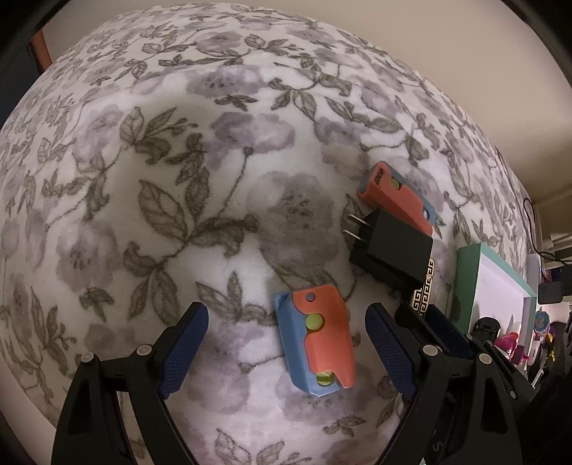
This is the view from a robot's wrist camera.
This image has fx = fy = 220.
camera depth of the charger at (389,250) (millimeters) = 130
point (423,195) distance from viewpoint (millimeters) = 179
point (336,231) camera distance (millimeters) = 154
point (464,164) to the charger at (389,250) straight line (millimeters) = 231
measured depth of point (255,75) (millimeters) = 169
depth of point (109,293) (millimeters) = 114
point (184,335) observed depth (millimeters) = 86
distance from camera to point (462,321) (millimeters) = 140
